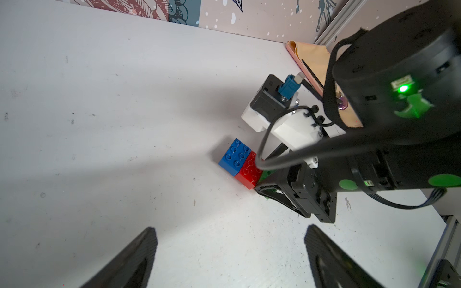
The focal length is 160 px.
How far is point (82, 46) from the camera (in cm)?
28.7
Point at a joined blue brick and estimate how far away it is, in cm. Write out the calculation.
Position in the image: (234, 158)
Endpoints: (226, 170), (244, 144)
Span in the image = sqrt((244 - 226)^2 + (170 - 144)^2) = 32 px
True span: about 5.1 cm
Distance from the camera = focal length * true span / span in the image = 160 * 5.1 / 32 = 25.5 cm
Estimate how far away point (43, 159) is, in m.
0.194
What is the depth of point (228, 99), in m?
0.363
